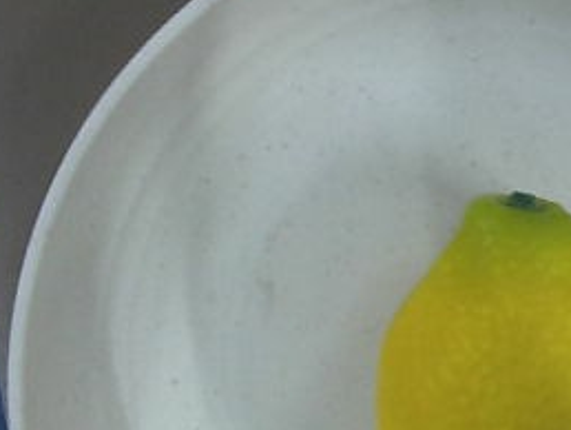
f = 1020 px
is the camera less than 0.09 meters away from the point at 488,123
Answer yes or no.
no
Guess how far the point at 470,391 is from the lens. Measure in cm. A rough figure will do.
17 centimeters
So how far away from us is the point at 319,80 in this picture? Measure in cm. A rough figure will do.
21 centimeters
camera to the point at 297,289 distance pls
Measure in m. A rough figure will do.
0.22 meters
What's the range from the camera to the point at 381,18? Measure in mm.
209 millimeters
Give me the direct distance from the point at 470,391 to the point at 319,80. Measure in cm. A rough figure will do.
7 centimeters
